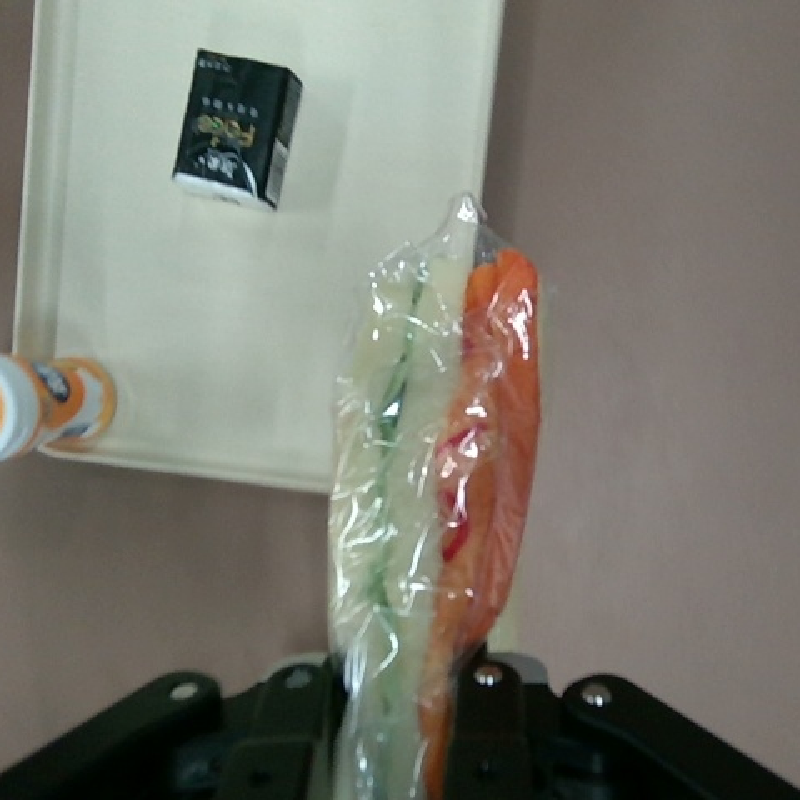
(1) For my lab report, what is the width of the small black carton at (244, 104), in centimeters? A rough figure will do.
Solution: Maybe 6 centimeters.
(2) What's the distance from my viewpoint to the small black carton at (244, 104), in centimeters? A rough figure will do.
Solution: Around 34 centimeters.
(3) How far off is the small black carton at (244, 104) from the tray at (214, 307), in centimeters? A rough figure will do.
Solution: Approximately 11 centimeters.
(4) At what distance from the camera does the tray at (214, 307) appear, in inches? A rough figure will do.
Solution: I'd say 15 inches.
